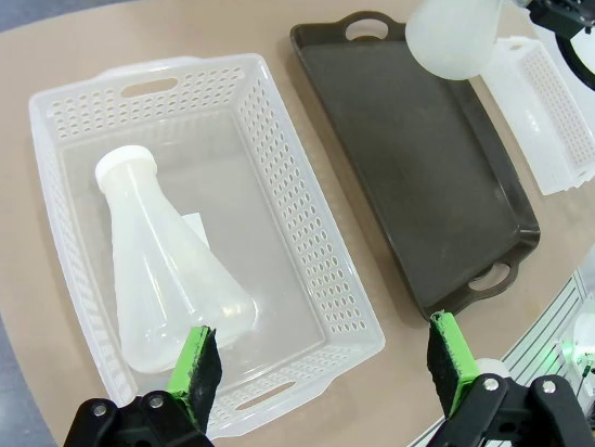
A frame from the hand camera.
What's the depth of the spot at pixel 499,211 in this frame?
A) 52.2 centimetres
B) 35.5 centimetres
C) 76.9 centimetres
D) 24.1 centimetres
A)
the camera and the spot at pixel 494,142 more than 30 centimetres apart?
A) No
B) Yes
B)
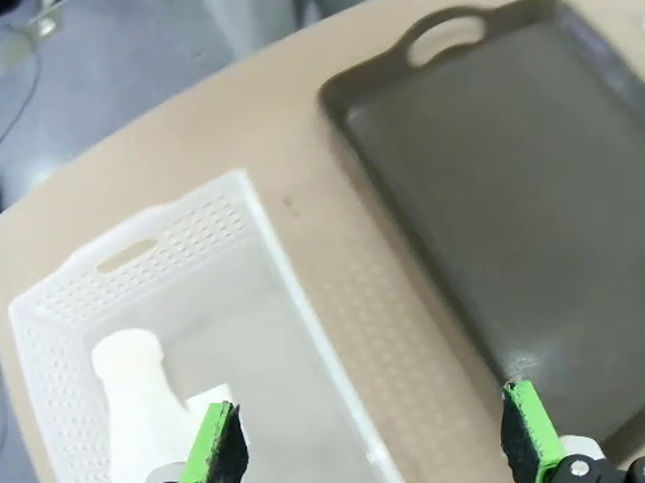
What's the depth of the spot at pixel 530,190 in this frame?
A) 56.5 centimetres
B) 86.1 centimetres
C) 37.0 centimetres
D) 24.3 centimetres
C)
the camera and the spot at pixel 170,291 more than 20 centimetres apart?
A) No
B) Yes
B)
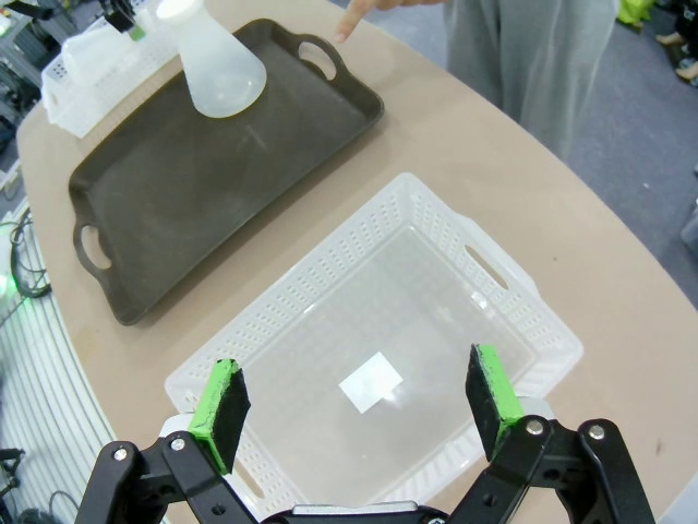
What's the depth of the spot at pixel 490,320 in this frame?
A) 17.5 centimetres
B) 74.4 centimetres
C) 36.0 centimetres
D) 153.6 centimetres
C)
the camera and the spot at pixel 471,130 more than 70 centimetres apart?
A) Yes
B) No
B)
